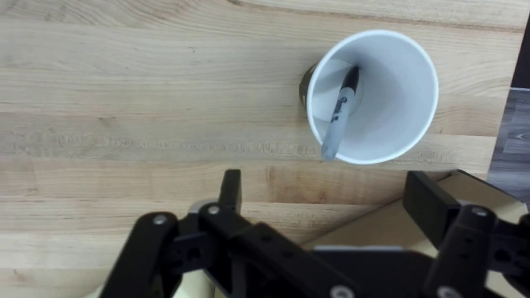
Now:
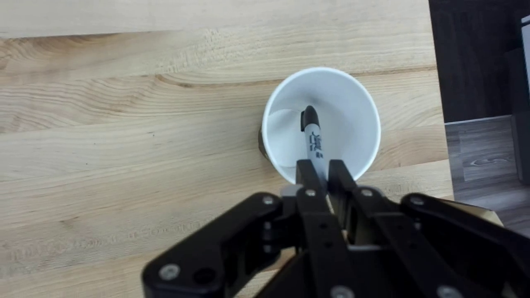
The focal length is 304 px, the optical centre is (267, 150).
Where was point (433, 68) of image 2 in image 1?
[520, 30]
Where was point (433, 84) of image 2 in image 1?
[512, 50]
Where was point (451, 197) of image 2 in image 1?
[484, 175]
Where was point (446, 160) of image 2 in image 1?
[494, 137]
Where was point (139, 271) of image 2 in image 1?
[165, 178]
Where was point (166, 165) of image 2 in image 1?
[202, 84]
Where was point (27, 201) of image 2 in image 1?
[70, 93]
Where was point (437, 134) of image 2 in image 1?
[495, 108]
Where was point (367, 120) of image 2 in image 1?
[422, 84]
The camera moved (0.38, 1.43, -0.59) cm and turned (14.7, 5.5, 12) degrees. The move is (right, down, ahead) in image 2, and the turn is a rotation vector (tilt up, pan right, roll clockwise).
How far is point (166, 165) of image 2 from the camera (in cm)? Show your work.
In image 1: (202, 84)
Lens distortion: small
Corrected for the turn = (202, 84) rotated by (-14.7, -5.5, -12) degrees = (168, 180)
Parallax in y = 180 - 165 = 15 px
Pixels from centre = 180 - 150 = 30 px
Depth = (focal length * move down - pixels from centre * move ahead) / parallax = (304 * 1.43 - 30 * (-0.59)) / 15 = (434.72 - (-17.7)) / 15 = 452.42 / 15 = 30.2 cm
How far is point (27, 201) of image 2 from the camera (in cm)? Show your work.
In image 1: (70, 93)
Lens distortion: small
Corrected for the turn = (70, 93) rotated by (-14.7, -5.5, -12) degrees = (25, 218)
Parallax in y = 218 - 201 = 17 px
Pixels from centre = 218 - 150 = 68 px
Depth = (focal length * move down - pixels from centre * move ahead) / parallax = (304 * 1.43 - 68 * (-0.59)) / 17 = (434.72 - (-40.12)) / 17 = 474.84 / 17 = 27.9 cm
